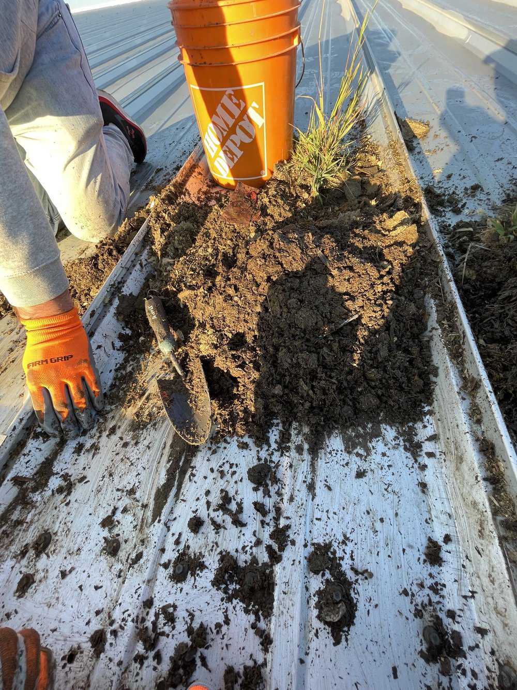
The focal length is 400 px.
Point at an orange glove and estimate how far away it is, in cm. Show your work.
Position in the image: (61, 373)
Opposite edges: (50, 317), (72, 435)
Apparent size = √((72 - 50)² + (435 - 317)²) = 120 px
True size ≈ 18.8 cm
Distance = focal length × true size / apparent size = 400 × 18.8 / 120 = 62.7 cm
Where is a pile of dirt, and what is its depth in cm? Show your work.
Position in the image: (301, 303)
Opposite edges: (154, 214), (431, 383)
Apparent size = √((431 - 154)² + (383 - 214)²) = 324 px
True size ≈ 52.4 cm
Distance = focal length × true size / apparent size = 400 × 52.4 / 324 = 64.7 cm
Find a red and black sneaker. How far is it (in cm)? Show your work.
Position in the image: (123, 124)
Opposite edges: (97, 89), (145, 157)
Apparent size = √((145 - 97)² + (157 - 89)²) = 83 px
True size ≈ 22.0 cm
Distance = focal length × true size / apparent size = 400 × 22.0 / 83 = 106.0 cm
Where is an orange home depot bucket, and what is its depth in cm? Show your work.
Position in the image: (244, 105)
Opposite edges: (241, 180), (248, 43)
Apparent size = √((248 - 241)² + (180 - 43)²) = 137 px
True size ≈ 28.3 cm
Distance = focal length × true size / apparent size = 400 × 28.3 / 137 = 82.6 cm
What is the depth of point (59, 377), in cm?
61.5
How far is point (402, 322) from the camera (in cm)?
63.3
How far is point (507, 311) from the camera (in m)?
0.61
